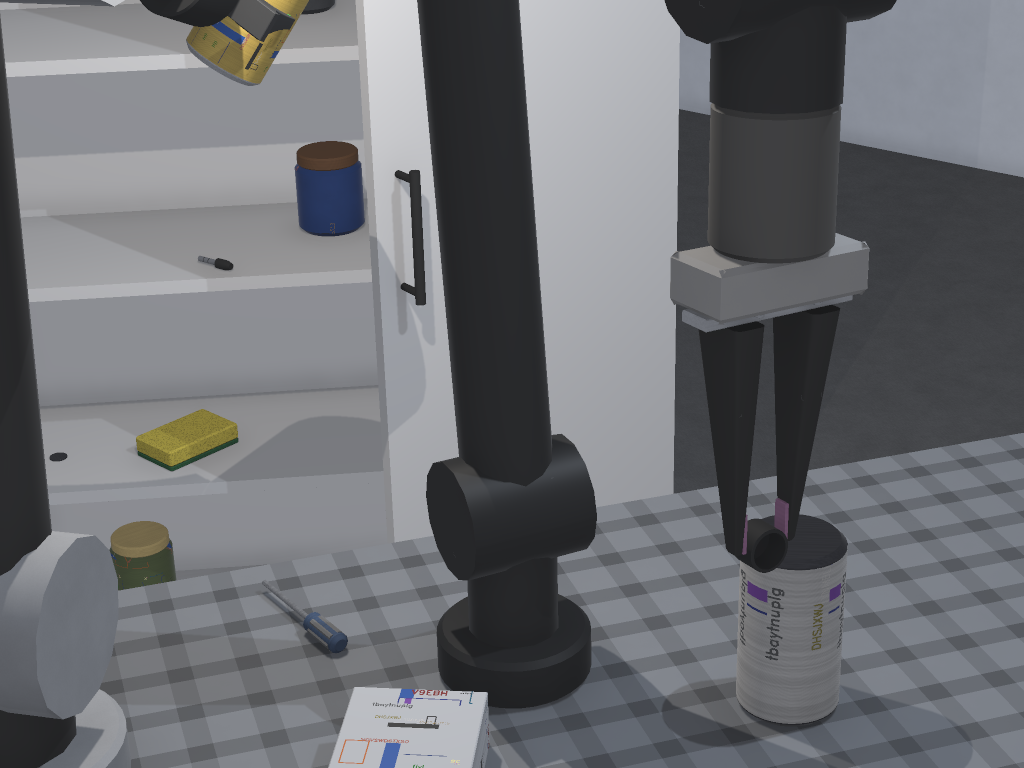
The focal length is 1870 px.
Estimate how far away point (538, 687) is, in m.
1.205
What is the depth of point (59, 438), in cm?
235.2
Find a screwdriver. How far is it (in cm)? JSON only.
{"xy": [315, 624], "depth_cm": 128.6}
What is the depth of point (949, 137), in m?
4.102
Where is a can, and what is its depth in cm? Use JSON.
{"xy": [793, 628], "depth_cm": 115.3}
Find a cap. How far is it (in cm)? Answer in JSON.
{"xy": [764, 546], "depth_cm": 92.6}
